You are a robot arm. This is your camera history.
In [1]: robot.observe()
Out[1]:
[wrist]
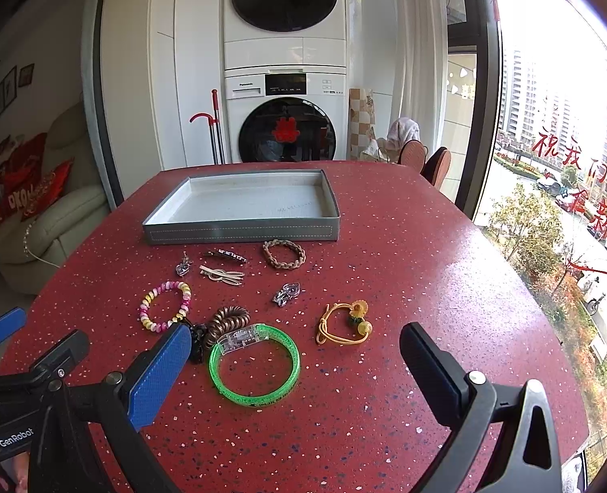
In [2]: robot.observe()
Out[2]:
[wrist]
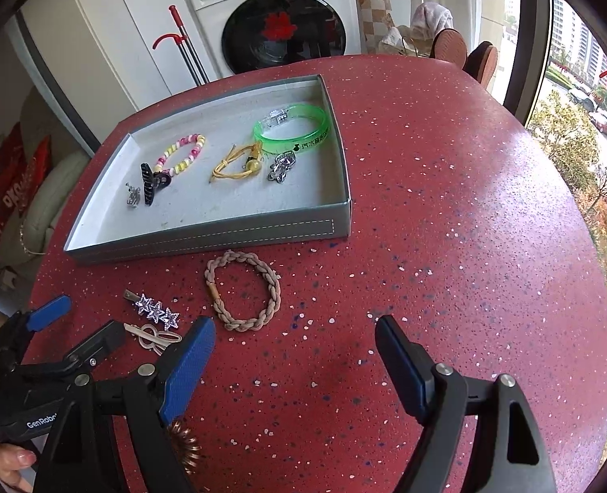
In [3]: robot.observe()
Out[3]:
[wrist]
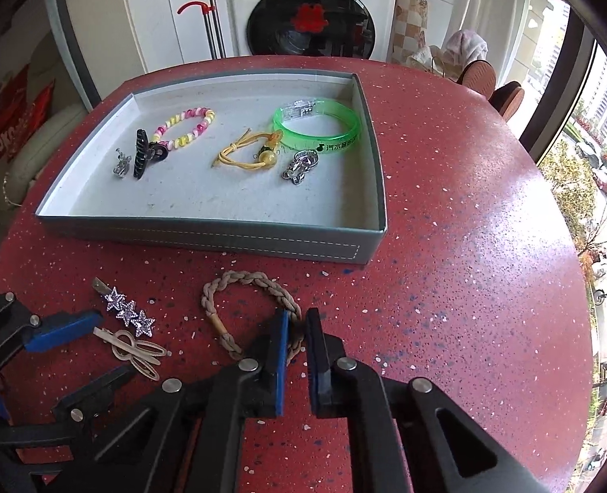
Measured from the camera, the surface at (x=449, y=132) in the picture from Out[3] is 23 cm away.
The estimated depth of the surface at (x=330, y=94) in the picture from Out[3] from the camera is 24 cm.
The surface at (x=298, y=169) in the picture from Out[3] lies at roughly 17 cm from the camera.
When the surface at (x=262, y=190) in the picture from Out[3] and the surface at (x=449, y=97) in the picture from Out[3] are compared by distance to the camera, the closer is the surface at (x=262, y=190) in the picture from Out[3].
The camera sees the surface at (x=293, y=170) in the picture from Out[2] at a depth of 20 cm.
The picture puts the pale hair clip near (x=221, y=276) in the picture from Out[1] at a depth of 28 cm.
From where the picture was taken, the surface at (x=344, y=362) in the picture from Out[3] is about 8 cm away.
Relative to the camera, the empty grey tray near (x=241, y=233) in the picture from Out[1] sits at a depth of 33 cm.
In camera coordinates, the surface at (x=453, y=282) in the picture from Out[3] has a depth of 14 cm.
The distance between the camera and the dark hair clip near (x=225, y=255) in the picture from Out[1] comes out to 30 cm.
